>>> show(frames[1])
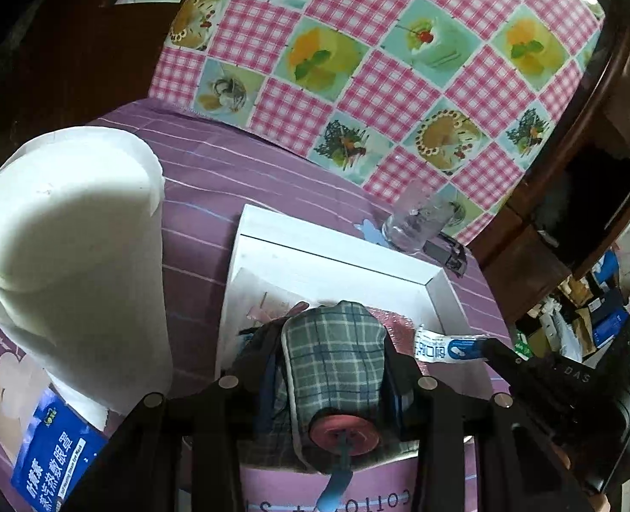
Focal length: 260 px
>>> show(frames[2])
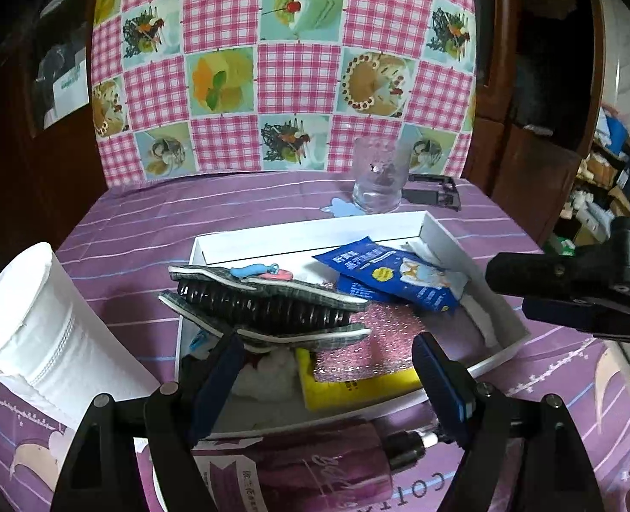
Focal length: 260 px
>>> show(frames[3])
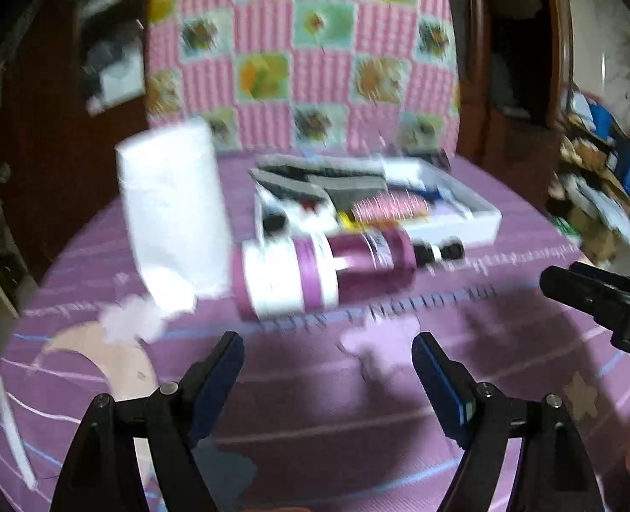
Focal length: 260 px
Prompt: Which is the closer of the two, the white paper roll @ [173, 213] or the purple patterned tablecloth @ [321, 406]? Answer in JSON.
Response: {"estimate": "purple patterned tablecloth"}

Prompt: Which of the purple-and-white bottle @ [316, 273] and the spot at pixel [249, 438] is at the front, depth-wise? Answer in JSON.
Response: {"estimate": "spot at pixel [249, 438]"}

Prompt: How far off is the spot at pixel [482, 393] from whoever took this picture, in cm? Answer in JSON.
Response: {"estimate_cm": 6.3}

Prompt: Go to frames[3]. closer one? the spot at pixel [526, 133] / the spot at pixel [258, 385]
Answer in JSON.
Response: {"estimate": "spot at pixel [258, 385]"}

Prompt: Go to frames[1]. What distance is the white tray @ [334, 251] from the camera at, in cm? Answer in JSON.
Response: {"estimate_cm": 29.3}

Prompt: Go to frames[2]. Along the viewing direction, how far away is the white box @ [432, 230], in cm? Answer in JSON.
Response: {"estimate_cm": 29.0}

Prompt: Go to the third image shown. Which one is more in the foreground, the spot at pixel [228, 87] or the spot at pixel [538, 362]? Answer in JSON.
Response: {"estimate": "spot at pixel [538, 362]"}

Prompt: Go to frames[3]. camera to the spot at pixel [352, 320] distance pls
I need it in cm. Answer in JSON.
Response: {"estimate_cm": 19.5}

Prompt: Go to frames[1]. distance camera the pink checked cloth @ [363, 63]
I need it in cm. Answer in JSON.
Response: {"estimate_cm": 31.8}

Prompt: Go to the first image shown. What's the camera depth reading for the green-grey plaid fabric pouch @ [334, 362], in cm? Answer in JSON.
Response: {"estimate_cm": 9.2}

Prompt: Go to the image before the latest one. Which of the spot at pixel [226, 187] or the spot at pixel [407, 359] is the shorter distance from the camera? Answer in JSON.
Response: {"estimate": "spot at pixel [407, 359]"}

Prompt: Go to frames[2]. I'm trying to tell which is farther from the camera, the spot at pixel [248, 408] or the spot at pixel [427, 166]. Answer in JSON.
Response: {"estimate": "spot at pixel [427, 166]"}

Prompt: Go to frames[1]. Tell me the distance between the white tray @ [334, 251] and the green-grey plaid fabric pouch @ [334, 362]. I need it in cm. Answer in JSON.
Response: {"estimate_cm": 20.6}

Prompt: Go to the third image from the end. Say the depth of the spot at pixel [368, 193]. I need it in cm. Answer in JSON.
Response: {"estimate_cm": 49.1}

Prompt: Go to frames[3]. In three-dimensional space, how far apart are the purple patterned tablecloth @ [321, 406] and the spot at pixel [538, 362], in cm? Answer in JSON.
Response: {"estimate_cm": 17.5}

